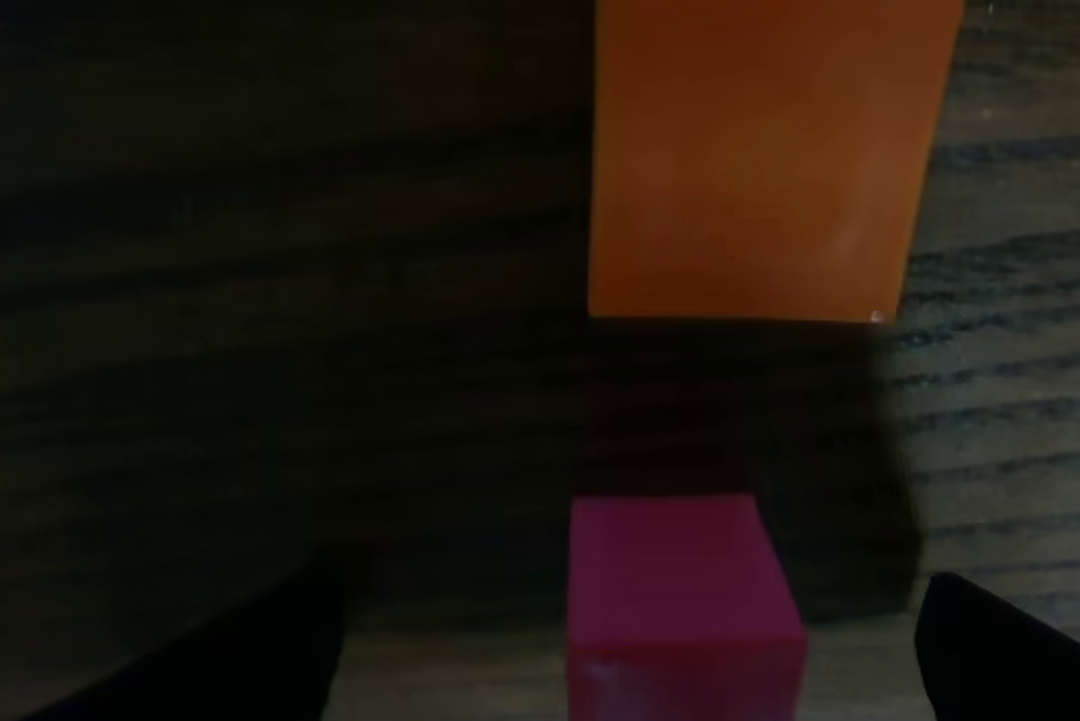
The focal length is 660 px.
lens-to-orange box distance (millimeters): 48
